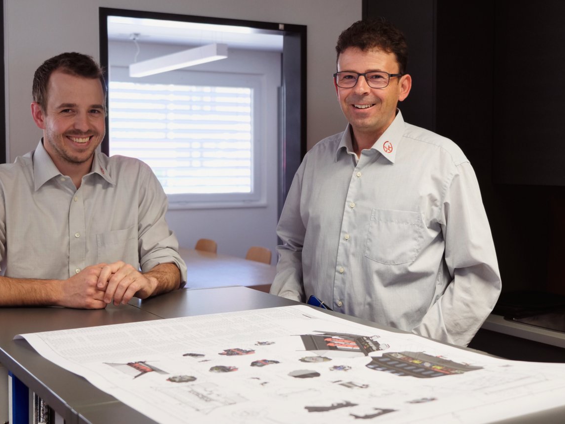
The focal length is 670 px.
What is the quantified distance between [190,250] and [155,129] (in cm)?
262

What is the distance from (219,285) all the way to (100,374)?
8.25ft

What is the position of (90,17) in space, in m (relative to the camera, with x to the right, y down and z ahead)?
(-0.87, -0.88, 3.03)

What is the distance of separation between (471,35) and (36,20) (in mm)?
1913

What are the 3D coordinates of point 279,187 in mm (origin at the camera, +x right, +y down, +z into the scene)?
(-42, -295, 8181)

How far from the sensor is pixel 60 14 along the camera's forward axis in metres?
2.98

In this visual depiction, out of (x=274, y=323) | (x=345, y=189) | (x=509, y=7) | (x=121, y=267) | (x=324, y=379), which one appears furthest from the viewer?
(x=509, y=7)

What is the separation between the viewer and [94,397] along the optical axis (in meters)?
0.91

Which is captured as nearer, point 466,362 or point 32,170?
point 466,362

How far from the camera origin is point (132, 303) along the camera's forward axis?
1.75 metres

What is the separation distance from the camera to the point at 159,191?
89.4 inches

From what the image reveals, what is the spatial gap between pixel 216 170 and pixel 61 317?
645cm

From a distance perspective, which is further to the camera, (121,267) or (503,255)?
(503,255)

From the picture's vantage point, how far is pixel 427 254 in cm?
189

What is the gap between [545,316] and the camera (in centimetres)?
283

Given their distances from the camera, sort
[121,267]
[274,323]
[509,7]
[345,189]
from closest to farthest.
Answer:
[274,323] → [121,267] → [345,189] → [509,7]

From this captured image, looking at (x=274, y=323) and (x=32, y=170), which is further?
(x=32, y=170)

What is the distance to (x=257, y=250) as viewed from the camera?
16.0ft

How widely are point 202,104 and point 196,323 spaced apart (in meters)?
6.58

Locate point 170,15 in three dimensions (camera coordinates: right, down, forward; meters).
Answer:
(-0.53, -0.93, 3.15)

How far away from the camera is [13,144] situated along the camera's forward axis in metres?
2.92

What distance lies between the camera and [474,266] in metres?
1.87

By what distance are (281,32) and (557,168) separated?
4.98 feet
